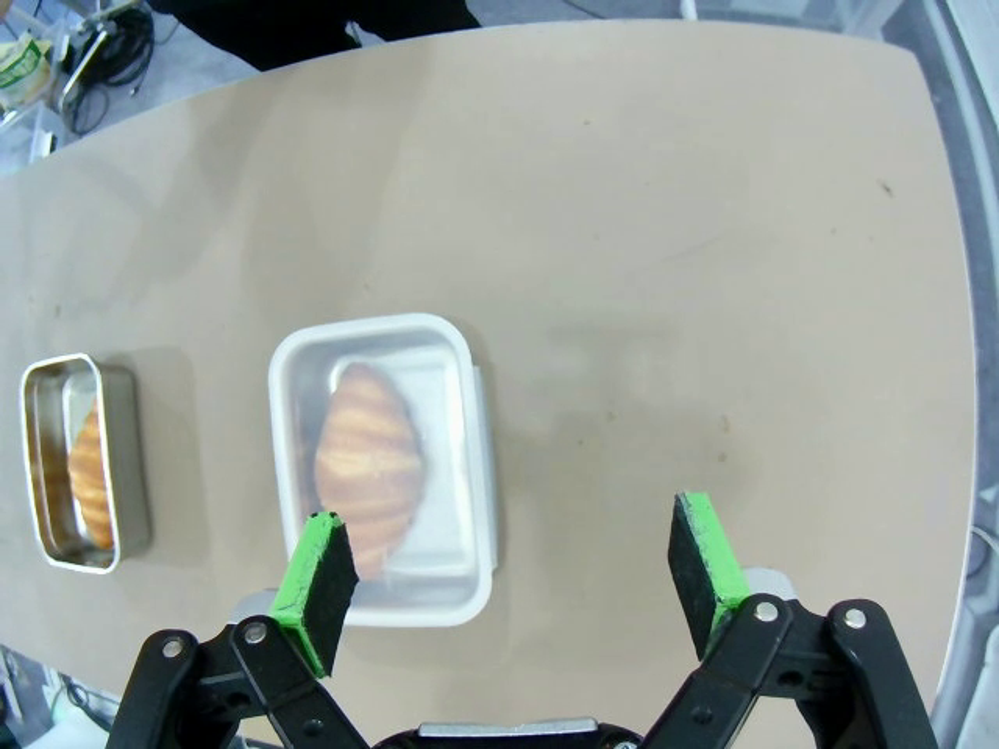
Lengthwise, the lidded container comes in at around 0.21 m.
